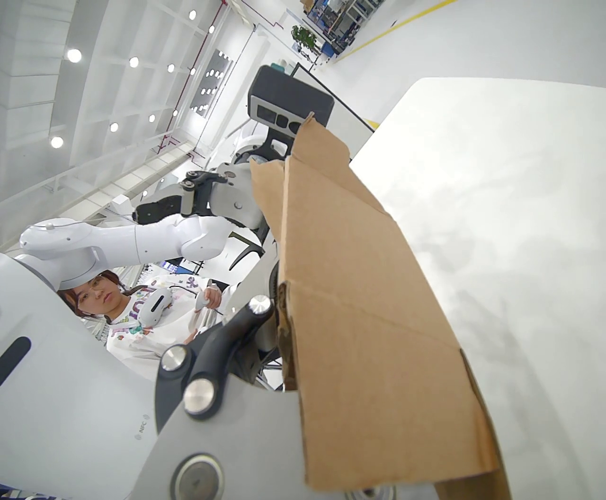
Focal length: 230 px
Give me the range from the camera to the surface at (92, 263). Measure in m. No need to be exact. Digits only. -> 0.46
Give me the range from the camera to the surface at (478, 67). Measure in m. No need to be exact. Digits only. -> 1.09
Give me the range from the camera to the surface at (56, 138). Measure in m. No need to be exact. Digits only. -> 3.61
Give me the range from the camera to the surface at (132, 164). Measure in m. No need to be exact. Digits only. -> 5.43
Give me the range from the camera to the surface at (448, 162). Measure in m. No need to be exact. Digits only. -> 0.32
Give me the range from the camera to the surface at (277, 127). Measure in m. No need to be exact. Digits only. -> 0.20
